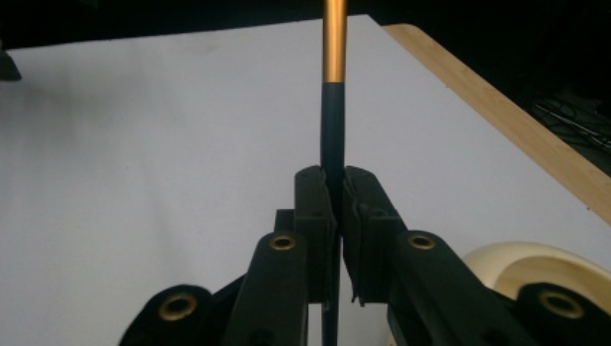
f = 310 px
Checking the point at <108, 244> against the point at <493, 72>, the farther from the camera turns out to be the point at <493, 72>.
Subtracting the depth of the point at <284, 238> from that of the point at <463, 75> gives 387 mm.
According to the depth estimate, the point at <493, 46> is 1316 mm from the camera.
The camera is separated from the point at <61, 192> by 242 mm.
